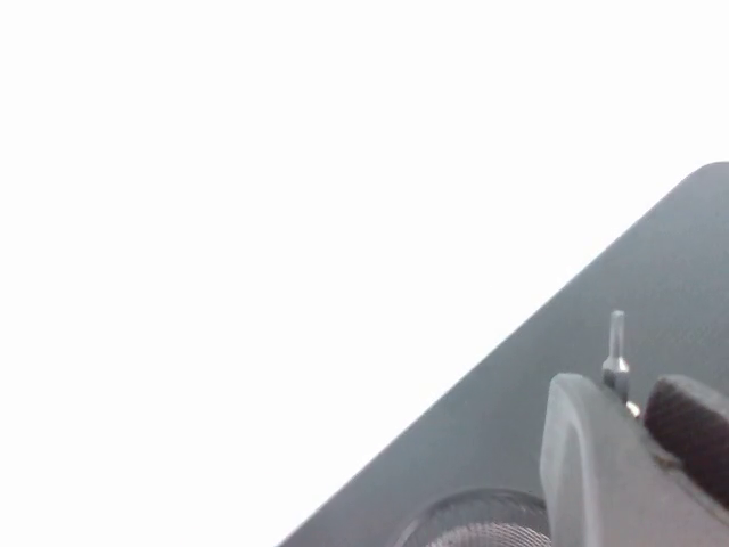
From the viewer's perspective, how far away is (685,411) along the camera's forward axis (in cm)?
10.2

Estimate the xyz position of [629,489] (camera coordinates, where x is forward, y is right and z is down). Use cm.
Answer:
(7.6, 2.9, 2.3)

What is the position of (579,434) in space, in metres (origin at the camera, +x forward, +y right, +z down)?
(0.091, 0.029, 0.020)

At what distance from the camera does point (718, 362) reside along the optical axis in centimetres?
34.8

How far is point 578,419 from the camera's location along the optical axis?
0.309 ft

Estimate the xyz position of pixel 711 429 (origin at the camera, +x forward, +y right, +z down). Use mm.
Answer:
(96, 48, 20)

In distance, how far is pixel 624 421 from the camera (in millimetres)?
91

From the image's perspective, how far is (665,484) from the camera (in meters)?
0.078

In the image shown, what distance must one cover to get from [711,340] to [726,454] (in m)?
0.297

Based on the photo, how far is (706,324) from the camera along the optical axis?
14.40 inches

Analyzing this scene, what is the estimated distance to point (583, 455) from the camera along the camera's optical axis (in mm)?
86

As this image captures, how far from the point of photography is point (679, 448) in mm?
104

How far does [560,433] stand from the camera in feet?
0.341
